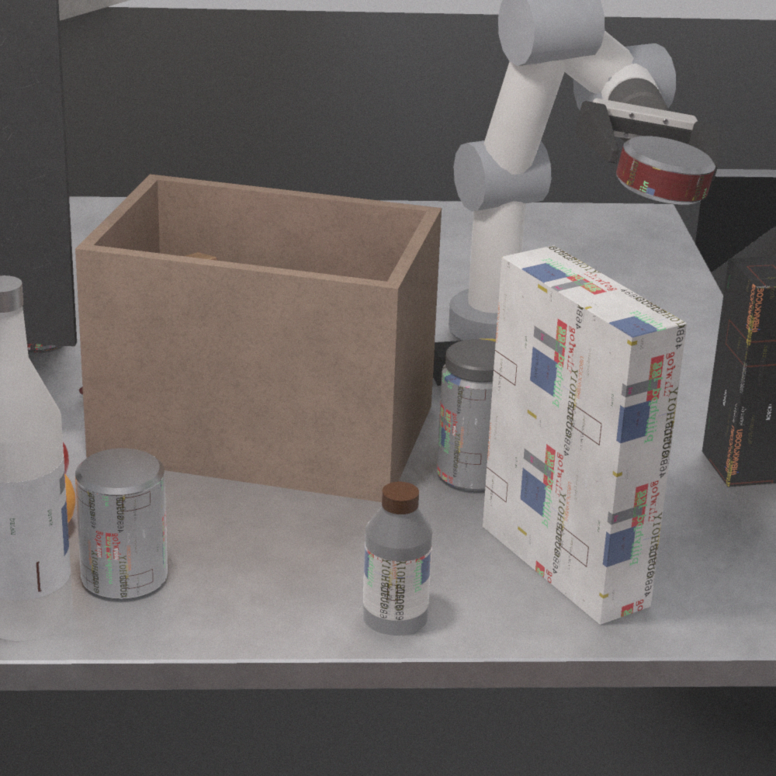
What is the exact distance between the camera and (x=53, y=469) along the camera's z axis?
1.348m

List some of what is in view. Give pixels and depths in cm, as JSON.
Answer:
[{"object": "jar", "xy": [465, 413], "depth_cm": 159.1}, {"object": "bottle", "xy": [397, 563], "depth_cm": 139.1}]

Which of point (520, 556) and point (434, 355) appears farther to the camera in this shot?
point (434, 355)

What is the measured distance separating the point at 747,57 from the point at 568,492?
4573 mm

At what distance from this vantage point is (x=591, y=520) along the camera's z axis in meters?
1.423

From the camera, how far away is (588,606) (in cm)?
145.5

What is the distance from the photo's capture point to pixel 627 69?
68.65 inches

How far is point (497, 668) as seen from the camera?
140.3cm

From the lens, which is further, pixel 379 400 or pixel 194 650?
pixel 379 400

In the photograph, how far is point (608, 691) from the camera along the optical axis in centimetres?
266.3

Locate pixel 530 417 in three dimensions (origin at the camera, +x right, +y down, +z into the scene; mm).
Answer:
(122, 25, 1468)

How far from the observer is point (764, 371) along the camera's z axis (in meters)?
1.603

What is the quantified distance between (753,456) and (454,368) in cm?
30.8

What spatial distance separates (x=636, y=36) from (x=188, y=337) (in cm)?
460.5

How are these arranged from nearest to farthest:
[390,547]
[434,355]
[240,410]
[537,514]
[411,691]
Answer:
[390,547] < [537,514] < [240,410] < [434,355] < [411,691]

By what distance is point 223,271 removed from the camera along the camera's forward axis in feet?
5.043

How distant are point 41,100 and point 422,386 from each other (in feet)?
1.534

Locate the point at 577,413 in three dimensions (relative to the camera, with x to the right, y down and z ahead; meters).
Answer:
(0.155, 0.021, 1.406)
